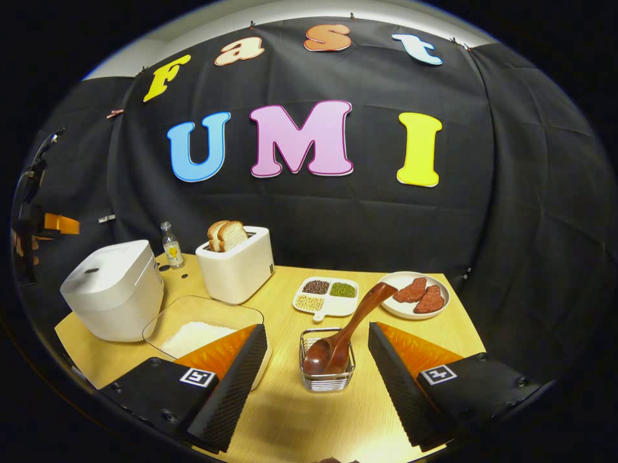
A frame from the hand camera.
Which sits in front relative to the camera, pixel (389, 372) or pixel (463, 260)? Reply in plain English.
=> Pixel (389, 372), I think.
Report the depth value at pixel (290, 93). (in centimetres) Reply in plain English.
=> Somewhere near 58 cm.
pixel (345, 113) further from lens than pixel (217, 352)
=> Yep.
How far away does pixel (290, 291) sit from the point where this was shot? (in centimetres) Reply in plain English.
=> The depth is 55 cm.
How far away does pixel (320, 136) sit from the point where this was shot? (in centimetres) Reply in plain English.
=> It's 62 cm away.
